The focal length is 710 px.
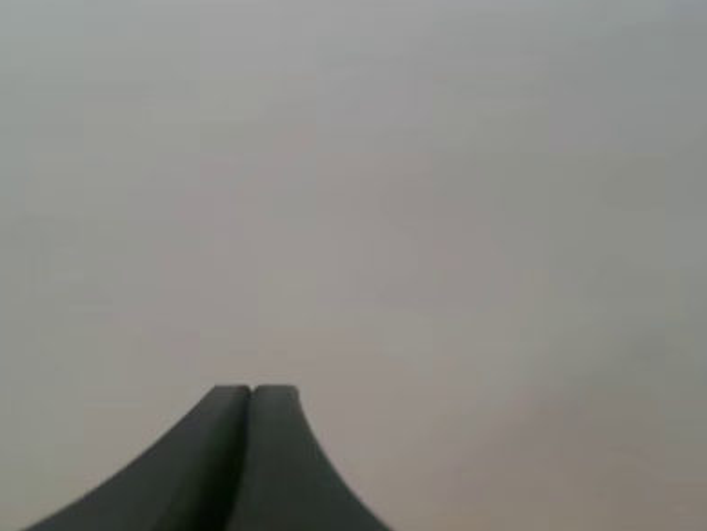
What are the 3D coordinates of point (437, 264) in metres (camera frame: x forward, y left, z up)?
(0.445, -0.052, 0.001)

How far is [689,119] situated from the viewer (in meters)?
0.396

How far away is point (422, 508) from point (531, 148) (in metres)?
0.302

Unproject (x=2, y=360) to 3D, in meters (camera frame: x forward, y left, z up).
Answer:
(0.487, 0.246, -0.067)

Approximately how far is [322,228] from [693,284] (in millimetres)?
236

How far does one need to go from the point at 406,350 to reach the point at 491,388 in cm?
6.8

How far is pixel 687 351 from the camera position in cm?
47.7

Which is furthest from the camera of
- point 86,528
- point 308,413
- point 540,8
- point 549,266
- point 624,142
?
point 308,413

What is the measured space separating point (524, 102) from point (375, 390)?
0.221 m

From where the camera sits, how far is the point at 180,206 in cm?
42.4

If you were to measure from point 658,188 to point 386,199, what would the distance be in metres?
0.160

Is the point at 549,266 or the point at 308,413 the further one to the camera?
the point at 308,413

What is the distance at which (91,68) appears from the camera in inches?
15.02

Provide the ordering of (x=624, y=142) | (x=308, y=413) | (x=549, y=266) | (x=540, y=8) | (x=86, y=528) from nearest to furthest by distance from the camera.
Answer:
(x=86, y=528) < (x=540, y=8) < (x=624, y=142) < (x=549, y=266) < (x=308, y=413)

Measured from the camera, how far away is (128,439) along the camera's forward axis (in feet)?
1.718

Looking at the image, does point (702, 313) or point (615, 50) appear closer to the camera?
point (615, 50)

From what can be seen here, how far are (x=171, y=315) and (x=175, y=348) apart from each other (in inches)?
1.09

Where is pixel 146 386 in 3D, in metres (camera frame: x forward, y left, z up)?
(0.498, 0.147, -0.085)

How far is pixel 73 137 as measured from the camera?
401mm

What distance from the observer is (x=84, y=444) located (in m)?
0.528

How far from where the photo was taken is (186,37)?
373mm

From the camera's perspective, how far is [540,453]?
0.526 meters
